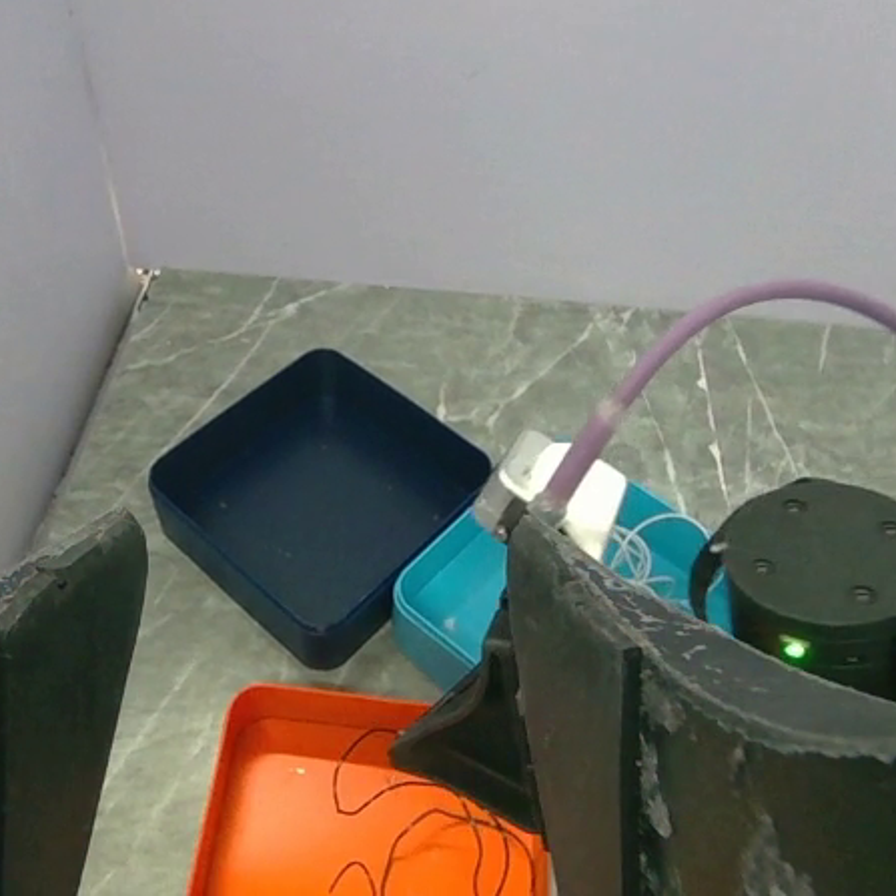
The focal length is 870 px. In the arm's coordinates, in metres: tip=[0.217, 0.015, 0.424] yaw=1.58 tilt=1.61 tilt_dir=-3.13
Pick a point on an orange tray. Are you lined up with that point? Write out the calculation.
Orange tray: at (283, 846)
Going straight down, the gripper lands: below the picture
Error right in the picture ~ -0.032 m
Error up in the picture ~ 0.058 m
Picture right, in the arm's axes = (cos(yaw), sin(yaw)) = (cos(1.58), sin(1.58)) = (-0.009, 1.000)
Picture up, in the arm's axes = (-sin(yaw), cos(yaw)) = (-1.000, -0.009)
Move = error right * picture right + error up * picture up = -0.032 * (-0.009, 1.000) + 0.058 * (-1.000, -0.009) = (-0.058, -0.033) m
Goal = tip + move = (0.217, 0.015) + (-0.058, -0.033) = (0.159, -0.018) m
Distance to move = sqrt((-0.058)**2 + (-0.033)**2) = 0.067 m
Lined up (within 0.02 m)? 0.067 >= 0.02, so no
